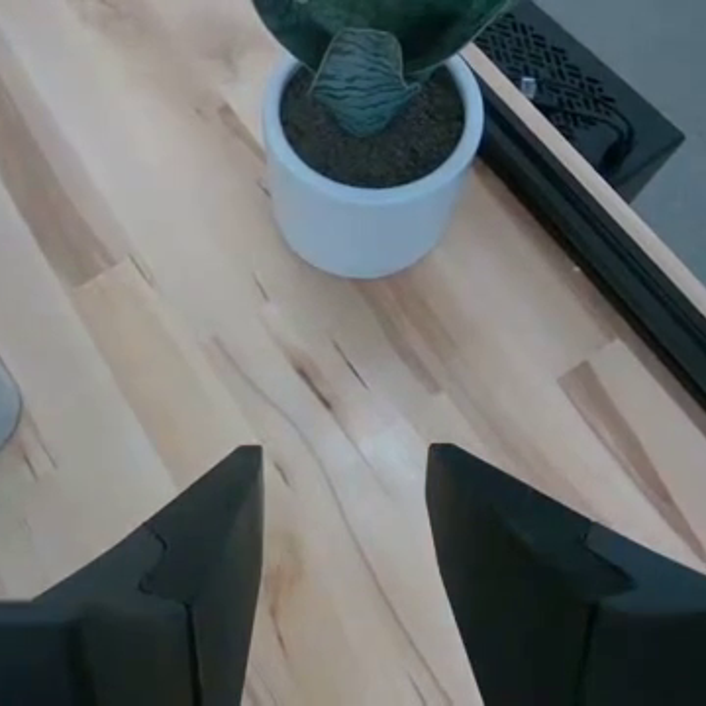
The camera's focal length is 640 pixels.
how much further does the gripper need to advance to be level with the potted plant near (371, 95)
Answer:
Approx. 153 millimetres.
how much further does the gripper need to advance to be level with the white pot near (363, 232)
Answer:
Approx. 189 millimetres.
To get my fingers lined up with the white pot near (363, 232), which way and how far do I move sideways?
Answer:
Right 25 millimetres.
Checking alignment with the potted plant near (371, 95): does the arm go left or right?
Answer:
Right.
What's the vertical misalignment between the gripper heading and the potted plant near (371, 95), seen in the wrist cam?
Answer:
Up 64 millimetres.
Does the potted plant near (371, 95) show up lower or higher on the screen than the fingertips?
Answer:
Higher.
